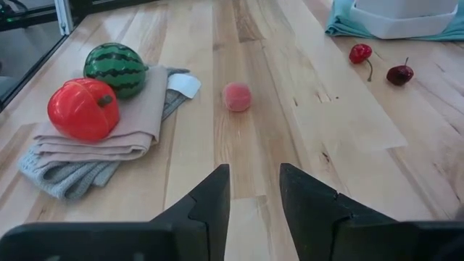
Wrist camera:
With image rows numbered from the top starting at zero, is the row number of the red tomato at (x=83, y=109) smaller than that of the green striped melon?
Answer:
no
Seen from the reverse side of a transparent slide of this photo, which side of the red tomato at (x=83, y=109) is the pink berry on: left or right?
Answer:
left
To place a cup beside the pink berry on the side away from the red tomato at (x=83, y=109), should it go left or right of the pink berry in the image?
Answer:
right
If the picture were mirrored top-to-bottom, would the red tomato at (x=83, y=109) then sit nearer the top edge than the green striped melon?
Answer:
yes
